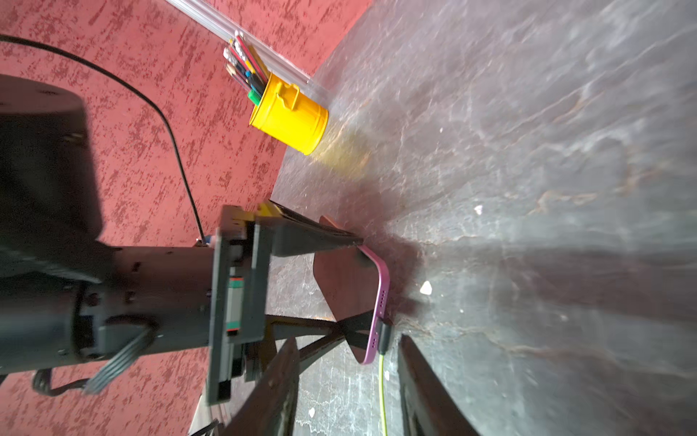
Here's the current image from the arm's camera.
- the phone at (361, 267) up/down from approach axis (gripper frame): down by 1.0 inches
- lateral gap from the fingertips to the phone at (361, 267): right by 0.5 inches
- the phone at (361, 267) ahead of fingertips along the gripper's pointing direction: 3.3 inches
